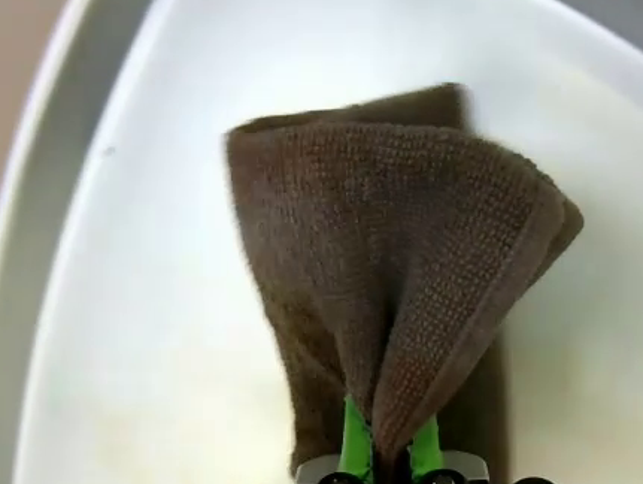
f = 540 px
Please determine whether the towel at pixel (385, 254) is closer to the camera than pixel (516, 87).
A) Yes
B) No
A
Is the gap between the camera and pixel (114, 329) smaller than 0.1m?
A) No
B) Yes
A
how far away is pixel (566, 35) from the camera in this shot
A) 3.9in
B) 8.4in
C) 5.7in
C
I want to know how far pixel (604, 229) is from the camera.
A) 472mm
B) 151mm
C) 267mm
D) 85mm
B
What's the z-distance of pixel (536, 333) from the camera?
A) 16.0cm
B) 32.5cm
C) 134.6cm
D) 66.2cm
A
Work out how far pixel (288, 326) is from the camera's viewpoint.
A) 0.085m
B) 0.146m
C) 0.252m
B
